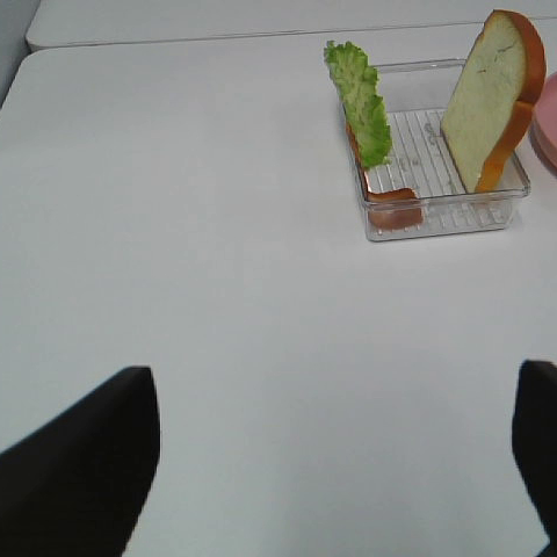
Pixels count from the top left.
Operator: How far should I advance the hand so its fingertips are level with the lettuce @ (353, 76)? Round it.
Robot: 43 centimeters from the fingertips.
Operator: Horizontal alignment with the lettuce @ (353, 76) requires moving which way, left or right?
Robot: Right.
